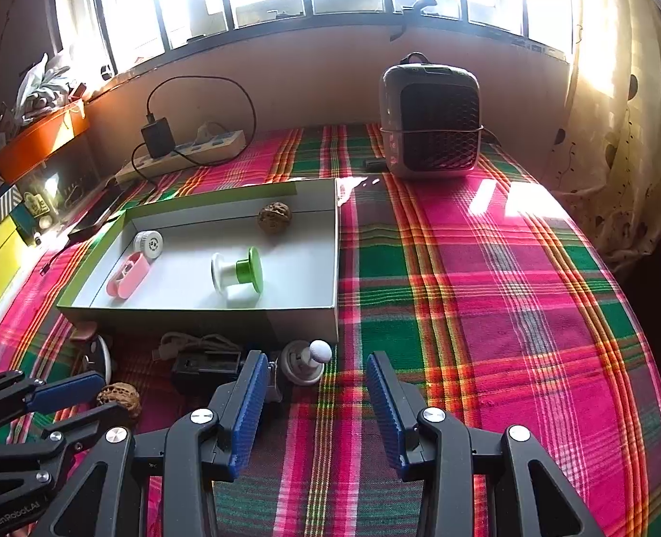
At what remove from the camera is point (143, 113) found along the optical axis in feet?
1.508

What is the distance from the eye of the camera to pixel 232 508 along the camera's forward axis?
0.349 ft

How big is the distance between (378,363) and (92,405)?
0.203 m

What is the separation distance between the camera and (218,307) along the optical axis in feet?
0.670

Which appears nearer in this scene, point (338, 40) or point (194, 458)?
point (194, 458)

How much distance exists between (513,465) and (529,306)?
164 mm

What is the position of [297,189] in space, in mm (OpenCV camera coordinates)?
(-30, -73, 263)

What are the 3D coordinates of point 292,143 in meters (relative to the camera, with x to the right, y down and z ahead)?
(-0.060, -0.204, 0.447)

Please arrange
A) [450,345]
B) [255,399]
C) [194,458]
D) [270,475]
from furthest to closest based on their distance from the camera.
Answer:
[450,345] → [270,475] → [255,399] → [194,458]

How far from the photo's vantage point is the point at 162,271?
24.0 centimetres

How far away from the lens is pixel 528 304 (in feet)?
0.597

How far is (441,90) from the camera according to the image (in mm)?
243

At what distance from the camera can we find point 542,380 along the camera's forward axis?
13.9cm

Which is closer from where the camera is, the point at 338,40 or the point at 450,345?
the point at 450,345

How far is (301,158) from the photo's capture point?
1.294 feet

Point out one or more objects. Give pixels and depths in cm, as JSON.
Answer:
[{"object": "white knob", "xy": [307, 358], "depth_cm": 14.9}, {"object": "small heater", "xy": [431, 122], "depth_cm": 26.4}, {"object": "walnut", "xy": [274, 218], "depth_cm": 24.4}, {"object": "pink case", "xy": [127, 275], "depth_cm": 21.7}, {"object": "shallow green box", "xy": [302, 264], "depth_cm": 22.9}, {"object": "power strip", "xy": [188, 149], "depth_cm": 43.2}]

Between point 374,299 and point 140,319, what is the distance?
16.2 centimetres

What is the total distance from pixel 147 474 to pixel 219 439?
0.086ft
